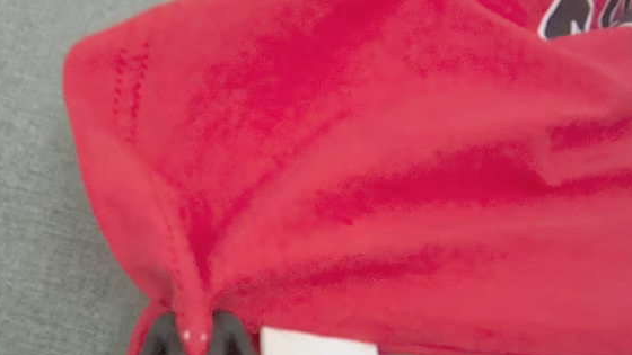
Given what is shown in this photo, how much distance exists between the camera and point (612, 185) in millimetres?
190

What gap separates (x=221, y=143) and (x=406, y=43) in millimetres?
66

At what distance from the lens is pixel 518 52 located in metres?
0.186

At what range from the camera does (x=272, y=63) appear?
0.526ft

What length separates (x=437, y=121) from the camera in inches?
6.49

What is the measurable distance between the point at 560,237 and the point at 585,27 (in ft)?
0.284

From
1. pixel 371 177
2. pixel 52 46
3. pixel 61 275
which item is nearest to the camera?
pixel 61 275

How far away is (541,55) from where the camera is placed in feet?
0.617

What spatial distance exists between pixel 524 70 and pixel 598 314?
0.239 feet

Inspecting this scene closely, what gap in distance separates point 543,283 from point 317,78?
83 mm

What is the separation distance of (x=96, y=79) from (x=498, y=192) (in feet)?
0.370

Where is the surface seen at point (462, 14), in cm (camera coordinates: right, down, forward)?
(4.0, -4.6, 18.4)

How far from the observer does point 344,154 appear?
15.1 centimetres

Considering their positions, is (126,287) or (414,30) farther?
(414,30)

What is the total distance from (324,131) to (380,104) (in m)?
0.019

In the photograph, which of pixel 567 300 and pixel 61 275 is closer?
pixel 61 275

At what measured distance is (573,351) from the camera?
0.529ft

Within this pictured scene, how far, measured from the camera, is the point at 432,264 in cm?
15.0

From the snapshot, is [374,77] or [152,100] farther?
[374,77]

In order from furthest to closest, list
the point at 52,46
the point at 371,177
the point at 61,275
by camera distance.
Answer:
the point at 52,46 > the point at 371,177 > the point at 61,275

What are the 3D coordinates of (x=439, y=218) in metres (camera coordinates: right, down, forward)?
(0.032, 0.011, 0.159)

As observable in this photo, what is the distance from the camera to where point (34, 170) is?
142 millimetres

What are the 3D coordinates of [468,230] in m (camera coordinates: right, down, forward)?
(0.039, 0.015, 0.158)
